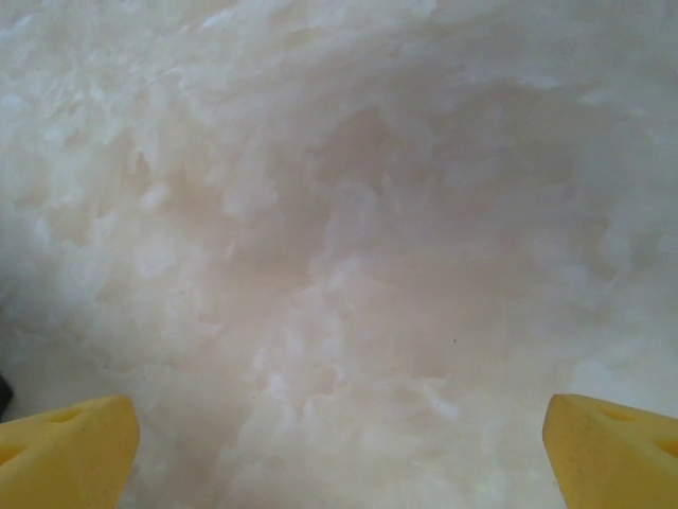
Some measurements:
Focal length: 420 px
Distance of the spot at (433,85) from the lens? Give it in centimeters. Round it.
16 cm

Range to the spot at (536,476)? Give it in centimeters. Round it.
13 cm

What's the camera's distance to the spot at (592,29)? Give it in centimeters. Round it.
15 cm

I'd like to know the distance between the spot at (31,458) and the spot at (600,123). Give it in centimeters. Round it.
18 cm

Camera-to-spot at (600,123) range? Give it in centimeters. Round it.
14 cm

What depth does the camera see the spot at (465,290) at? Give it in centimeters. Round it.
15 cm

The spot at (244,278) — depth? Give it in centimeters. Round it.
18 cm

